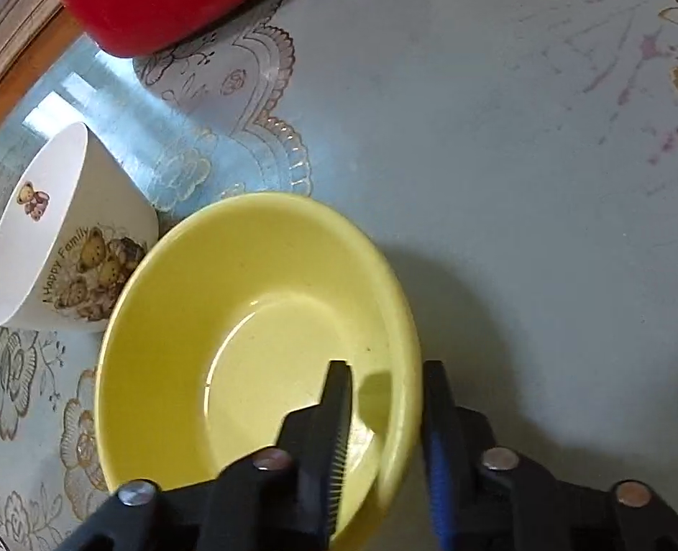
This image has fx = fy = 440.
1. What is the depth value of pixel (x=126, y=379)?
0.146 m
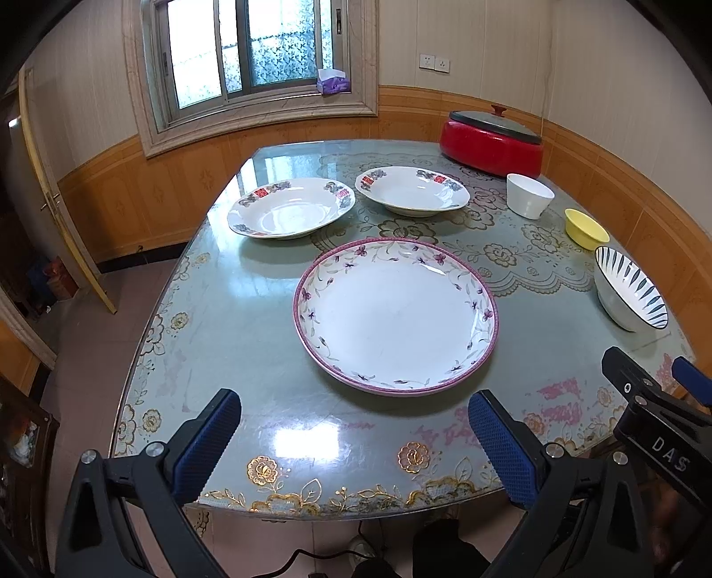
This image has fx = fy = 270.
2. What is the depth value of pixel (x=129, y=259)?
1.618 m
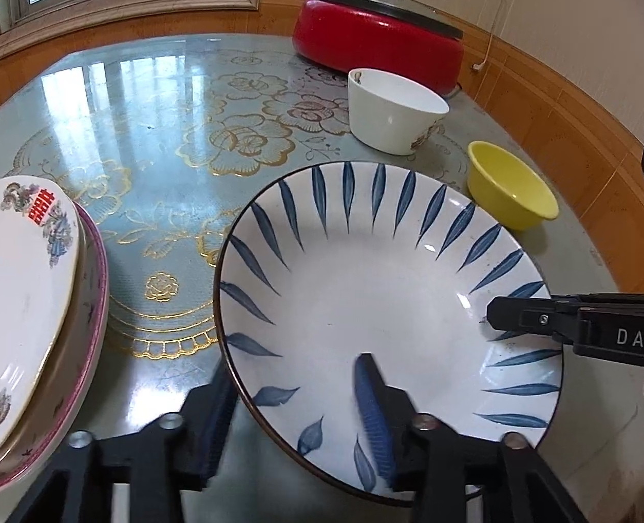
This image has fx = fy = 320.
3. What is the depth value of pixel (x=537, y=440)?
0.095 m
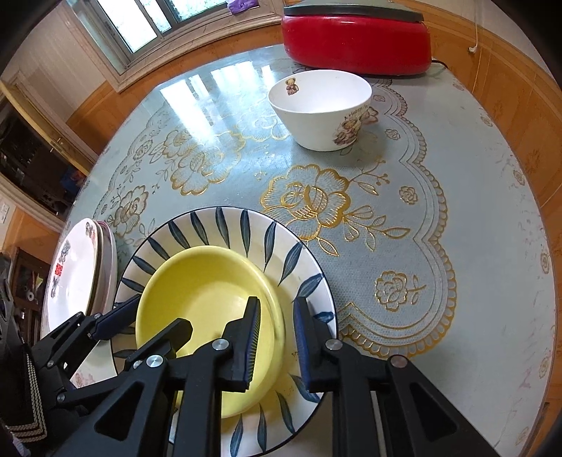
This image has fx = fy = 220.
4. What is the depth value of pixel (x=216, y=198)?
0.232 m
